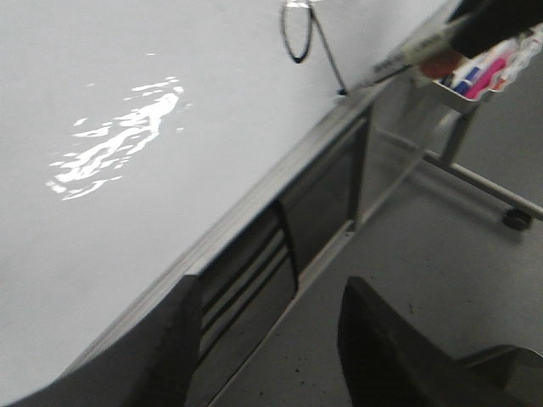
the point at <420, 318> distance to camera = 105.9 cm
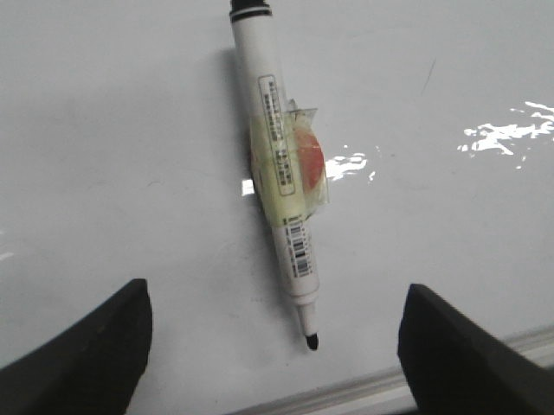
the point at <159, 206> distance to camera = 17.8 cm
